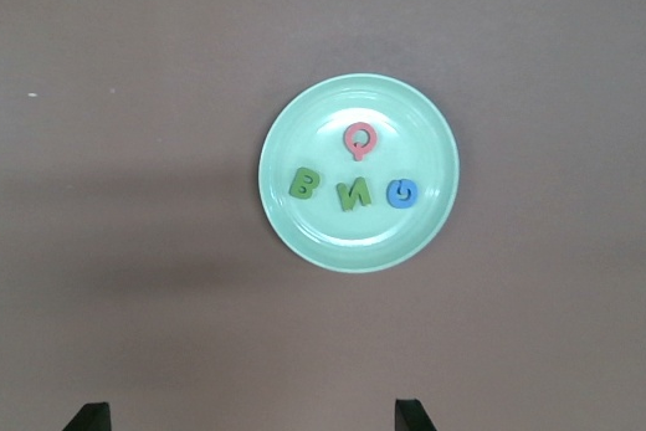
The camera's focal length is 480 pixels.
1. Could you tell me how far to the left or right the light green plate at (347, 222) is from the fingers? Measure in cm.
right 8
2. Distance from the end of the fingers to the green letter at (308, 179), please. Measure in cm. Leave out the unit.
35
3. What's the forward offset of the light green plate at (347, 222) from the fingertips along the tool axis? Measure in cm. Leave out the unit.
35
